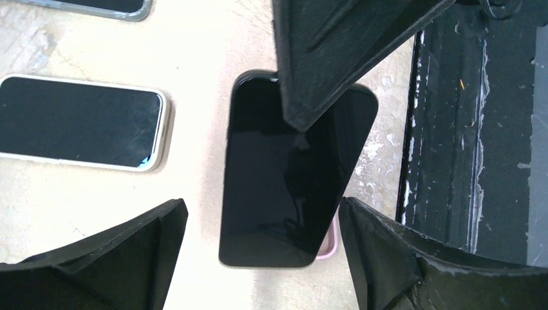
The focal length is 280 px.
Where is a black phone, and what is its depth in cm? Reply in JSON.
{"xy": [290, 167], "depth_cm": 14.3}
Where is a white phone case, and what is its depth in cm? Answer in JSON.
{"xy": [153, 163], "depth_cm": 23.9}
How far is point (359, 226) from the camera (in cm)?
11.6
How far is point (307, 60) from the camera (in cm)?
10.8
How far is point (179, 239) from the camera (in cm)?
13.6
